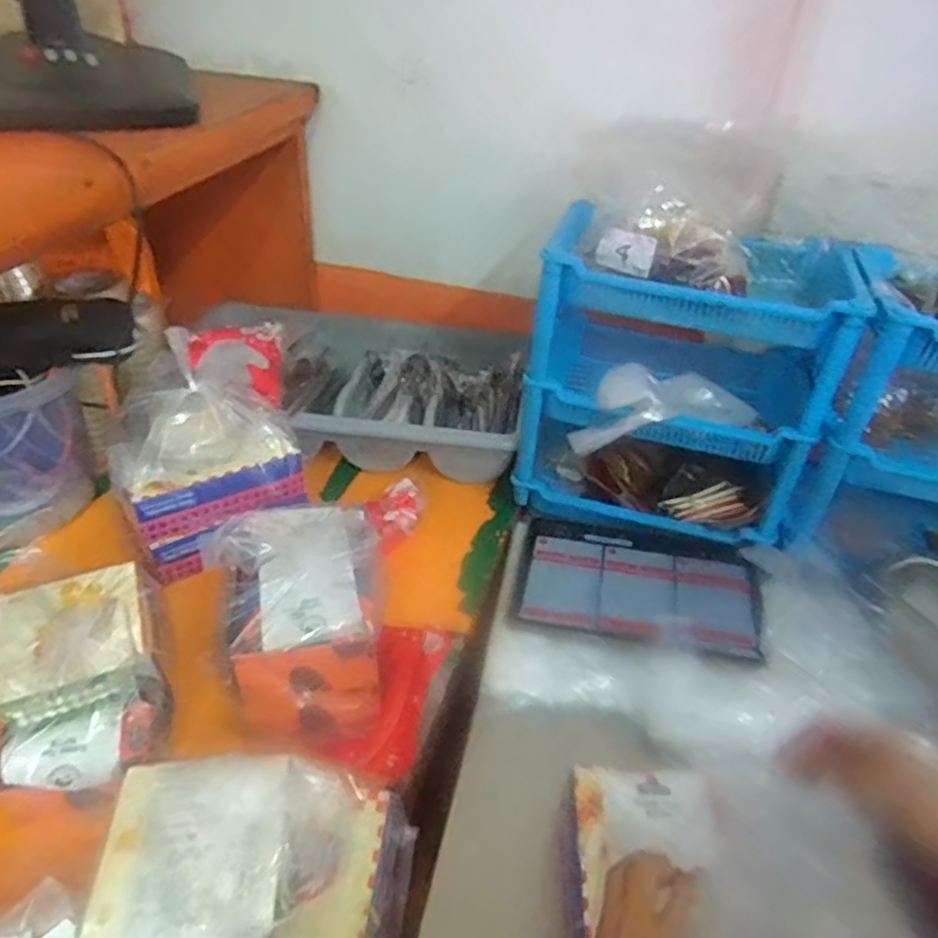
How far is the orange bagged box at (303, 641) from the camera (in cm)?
64.1
